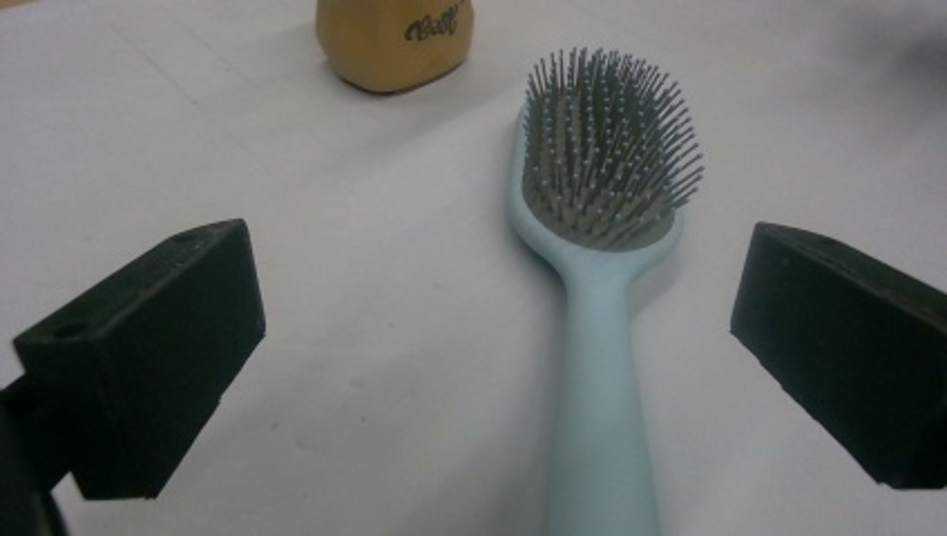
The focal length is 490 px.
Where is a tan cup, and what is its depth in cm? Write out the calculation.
Pixel: (396, 41)
Edge pixels: (322, 46), (467, 46)
Span in pixels = 467 - 322 = 145 px
Physical span ~ 7.5 cm
Depth = focal length * physical span / span in pixels = 490 * 7.5 / 145 = 25.3 cm
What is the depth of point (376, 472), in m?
0.143
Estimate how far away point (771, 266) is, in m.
0.080
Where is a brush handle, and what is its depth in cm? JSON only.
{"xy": [604, 505], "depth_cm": 11.8}
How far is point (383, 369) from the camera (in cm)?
16.2
